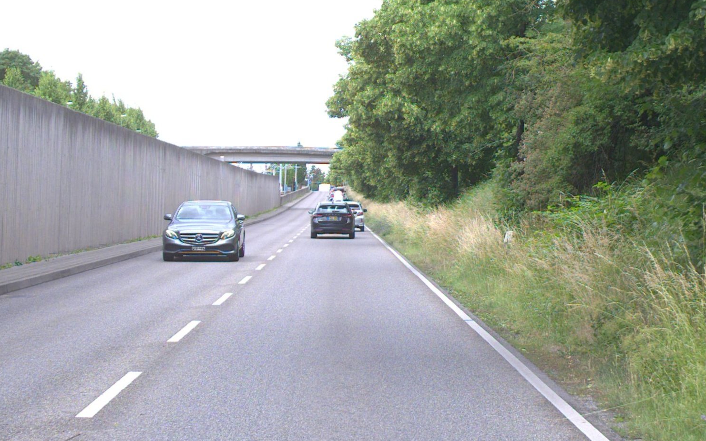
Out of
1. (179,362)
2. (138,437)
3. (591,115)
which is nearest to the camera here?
(138,437)

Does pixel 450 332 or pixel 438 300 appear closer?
pixel 450 332

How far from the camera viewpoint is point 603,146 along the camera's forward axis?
27.4 meters

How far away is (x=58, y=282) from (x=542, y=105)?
10273 millimetres

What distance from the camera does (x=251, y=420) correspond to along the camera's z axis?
447 inches

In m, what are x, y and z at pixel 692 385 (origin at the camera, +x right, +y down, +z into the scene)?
(2.34, 1.13, 11.27)

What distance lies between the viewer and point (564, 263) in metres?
22.1

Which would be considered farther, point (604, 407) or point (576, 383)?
point (576, 383)

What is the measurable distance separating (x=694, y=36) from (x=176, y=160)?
44.4m

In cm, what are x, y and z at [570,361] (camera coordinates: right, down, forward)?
(207, 133, 1548)

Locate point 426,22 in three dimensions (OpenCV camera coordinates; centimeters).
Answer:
(153, -409, 3390)

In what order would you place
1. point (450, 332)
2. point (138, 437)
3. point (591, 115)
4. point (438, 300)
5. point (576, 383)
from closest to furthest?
point (138, 437), point (576, 383), point (450, 332), point (438, 300), point (591, 115)

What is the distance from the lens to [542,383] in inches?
539

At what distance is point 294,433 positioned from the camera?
1072cm

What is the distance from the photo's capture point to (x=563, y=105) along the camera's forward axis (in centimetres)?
3143

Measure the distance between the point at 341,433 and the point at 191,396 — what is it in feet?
7.20

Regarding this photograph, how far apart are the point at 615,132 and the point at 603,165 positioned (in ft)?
3.94

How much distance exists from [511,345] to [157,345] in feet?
12.2

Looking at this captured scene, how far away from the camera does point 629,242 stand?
2152cm

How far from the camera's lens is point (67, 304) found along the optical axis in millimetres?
23107

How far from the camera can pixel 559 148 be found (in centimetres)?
3087

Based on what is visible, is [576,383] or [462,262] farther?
[462,262]

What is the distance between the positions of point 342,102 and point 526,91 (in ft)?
75.0
